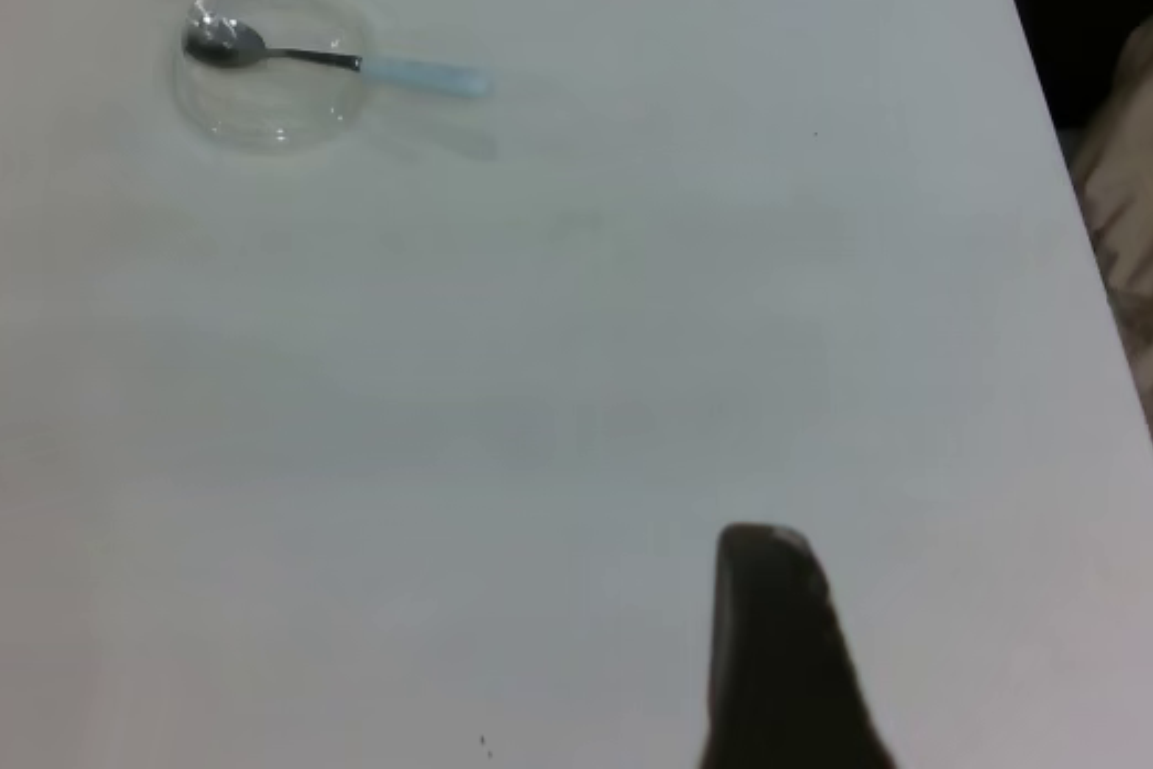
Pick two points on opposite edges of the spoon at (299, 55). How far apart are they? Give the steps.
Actual size ≈ 13.1 cm
Endpoints: (184, 35), (486, 90)
Apparent size = √((486 - 184)² + (90 - 35)²) = 307 px
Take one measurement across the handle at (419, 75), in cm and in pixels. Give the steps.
Actual size ≈ 5.6 cm
Endpoints: (360, 67), (489, 85)
Apparent size = √((489 - 360)² + (85 - 67)²) = 130 px
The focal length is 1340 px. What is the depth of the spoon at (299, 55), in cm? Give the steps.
Depth = focal length × actual size / apparent size = 1340 × 13.1 / 307 = 57.2 cm
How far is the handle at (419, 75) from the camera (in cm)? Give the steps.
Depth = focal length × actual size / apparent size = 1340 × 5.6 / 130 = 57.7 cm
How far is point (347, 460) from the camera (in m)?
0.48
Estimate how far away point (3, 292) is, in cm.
51.6
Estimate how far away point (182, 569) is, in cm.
46.4
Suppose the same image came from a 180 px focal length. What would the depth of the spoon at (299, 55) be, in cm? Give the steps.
Depth = focal length × actual size / apparent size = 180 × 13.1 / 307 = 7.7 cm
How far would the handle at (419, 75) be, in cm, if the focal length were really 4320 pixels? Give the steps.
Depth = focal length × actual size / apparent size = 4320 × 5.6 / 130 = 186.1 cm
